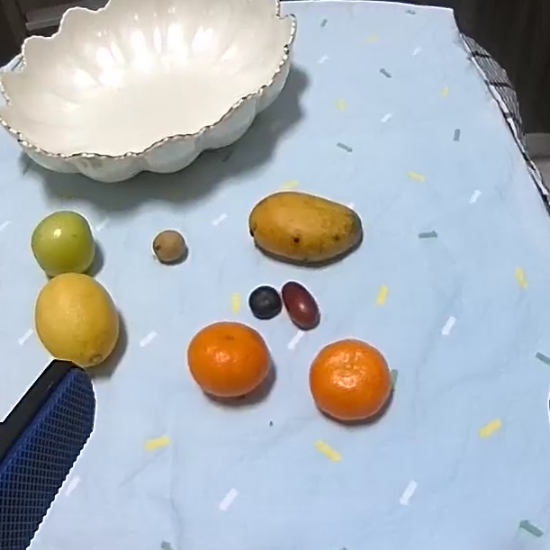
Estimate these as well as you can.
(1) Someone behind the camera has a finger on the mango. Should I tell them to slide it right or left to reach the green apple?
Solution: left
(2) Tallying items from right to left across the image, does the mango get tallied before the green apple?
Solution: yes
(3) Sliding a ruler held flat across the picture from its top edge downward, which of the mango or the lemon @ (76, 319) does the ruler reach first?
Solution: the mango
